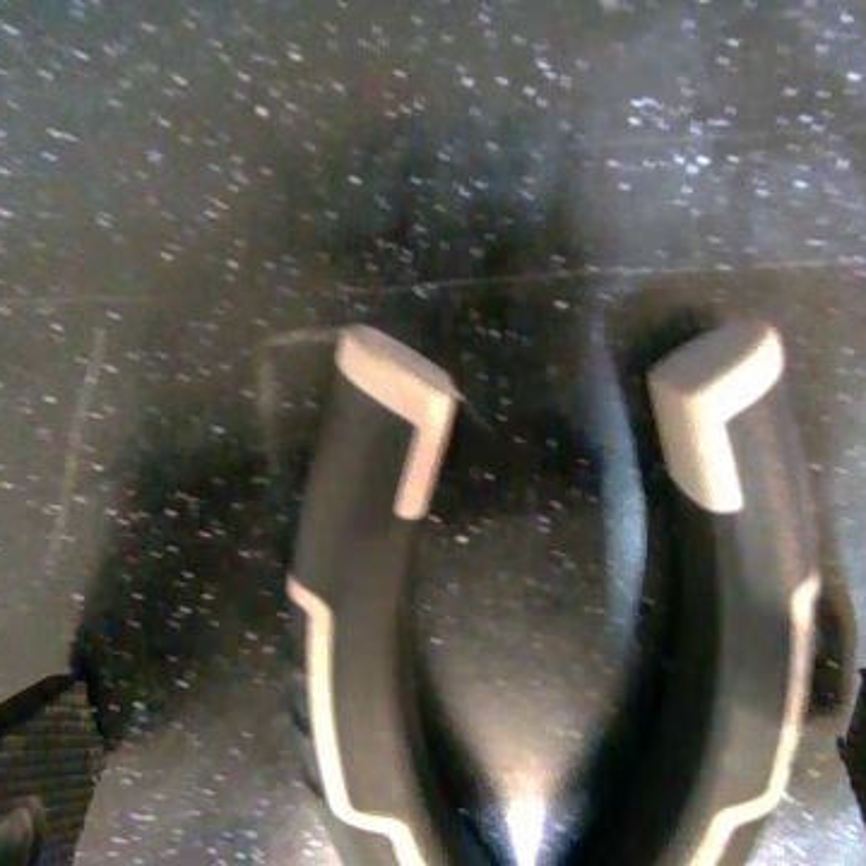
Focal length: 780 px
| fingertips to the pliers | 0.030 m |
